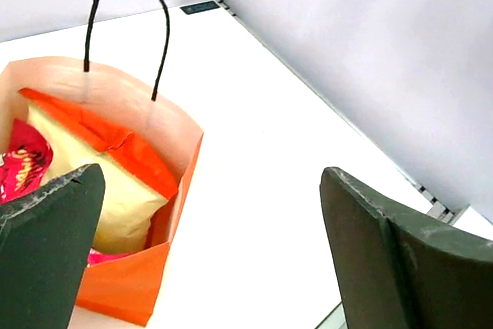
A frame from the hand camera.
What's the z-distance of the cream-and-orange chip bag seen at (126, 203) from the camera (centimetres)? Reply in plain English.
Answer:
Around 33.4 cm.
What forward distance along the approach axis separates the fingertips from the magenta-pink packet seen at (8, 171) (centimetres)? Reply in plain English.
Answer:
Looks like 10.7 cm.
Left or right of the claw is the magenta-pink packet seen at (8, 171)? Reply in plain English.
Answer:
Left, I think.
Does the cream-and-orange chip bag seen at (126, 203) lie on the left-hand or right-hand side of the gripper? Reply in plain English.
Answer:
Confirmed: left.
